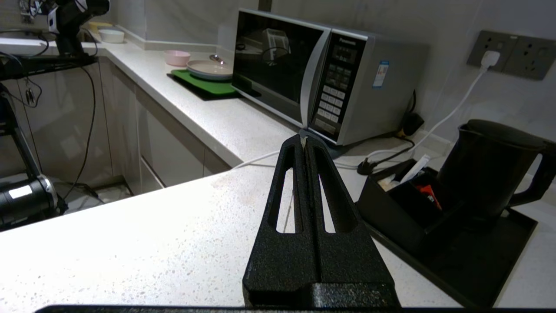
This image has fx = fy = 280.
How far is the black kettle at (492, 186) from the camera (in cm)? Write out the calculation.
Real size ≈ 17.7 cm
Endpoints: (480, 221), (513, 128)
Size in pixels = √((513 − 480)² + (221 − 128)²) = 99 px
Distance from the camera = focal length × real size / size in pixels = 280 × 17.7 / 99 = 50.1 cm
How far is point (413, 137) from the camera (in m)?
0.896
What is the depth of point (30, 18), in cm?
125.3
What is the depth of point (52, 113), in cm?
128.6
